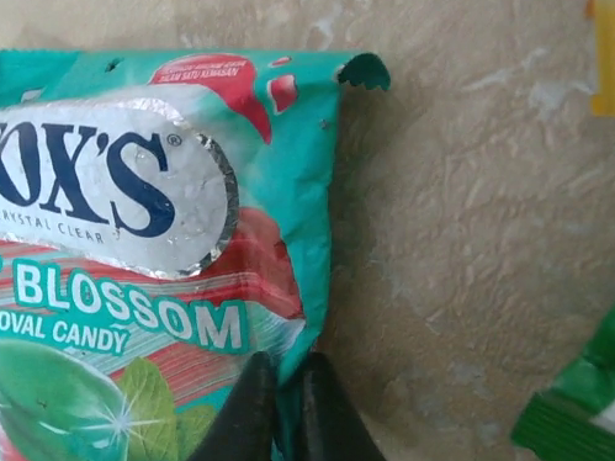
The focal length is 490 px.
Operator: From this vantage point, how far off is the spot at (x=91, y=382)? A rough figure will do. Tell me briefly.
Robot: The camera is 10 cm from the spot at (x=91, y=382).
Operator: From this vantage point, how far off is the spot at (x=178, y=284)? A rough figure will do. Tell me briefly.
Robot: The camera is 9 cm from the spot at (x=178, y=284).
Operator: From this vantage point, how far off is the spot at (x=452, y=79)? A rough figure will do. Tell me briefly.
Robot: The camera is 8 cm from the spot at (x=452, y=79).
Operator: From this vantage point, how far off is the spot at (x=526, y=106)? A rough figure will do. Tell me briefly.
Robot: The camera is 7 cm from the spot at (x=526, y=106).
